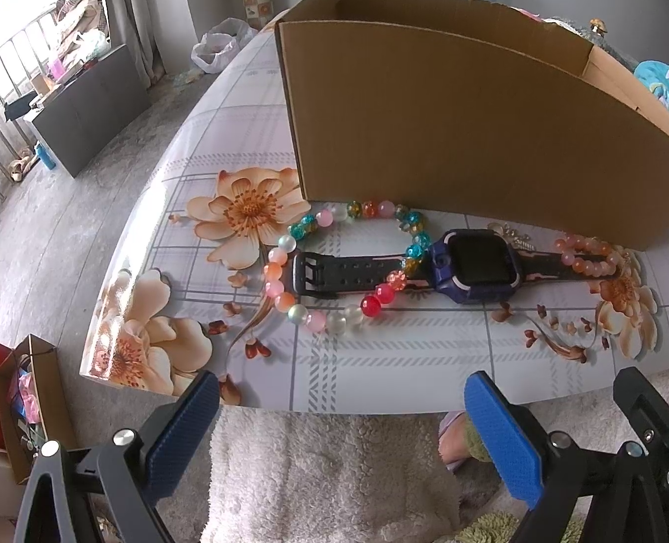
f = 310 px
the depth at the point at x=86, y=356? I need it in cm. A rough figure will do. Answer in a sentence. It's 14 cm away.
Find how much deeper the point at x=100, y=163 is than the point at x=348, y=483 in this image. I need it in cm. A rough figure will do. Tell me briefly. About 86 cm.
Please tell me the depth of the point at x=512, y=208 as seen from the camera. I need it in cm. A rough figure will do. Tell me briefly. Approximately 17 cm.
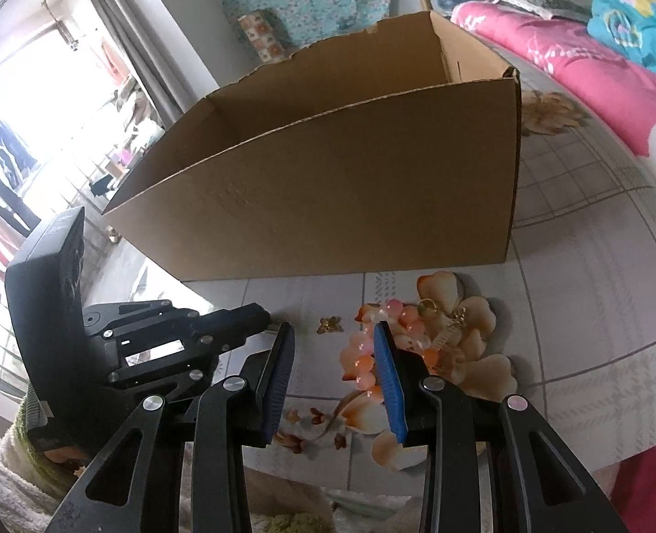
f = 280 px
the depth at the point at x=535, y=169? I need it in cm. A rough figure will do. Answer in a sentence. It's 16 cm away.
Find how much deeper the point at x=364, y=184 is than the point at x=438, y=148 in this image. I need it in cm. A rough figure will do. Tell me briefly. About 2 cm.
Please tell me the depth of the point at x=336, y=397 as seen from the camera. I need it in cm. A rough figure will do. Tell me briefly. Approximately 14 cm.
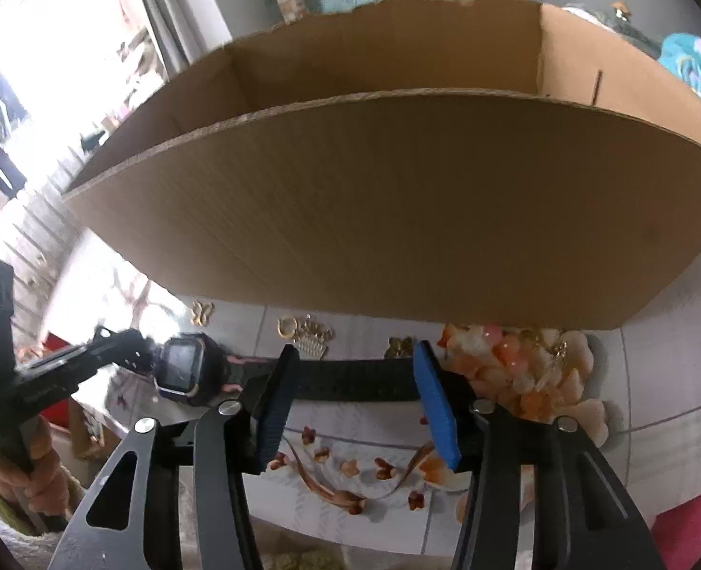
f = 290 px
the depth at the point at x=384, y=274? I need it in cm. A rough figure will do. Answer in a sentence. It's 11 cm away.
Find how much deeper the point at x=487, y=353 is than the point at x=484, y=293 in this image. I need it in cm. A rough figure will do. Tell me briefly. About 3 cm.
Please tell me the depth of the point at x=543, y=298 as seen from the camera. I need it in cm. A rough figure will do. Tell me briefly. Approximately 10 cm.
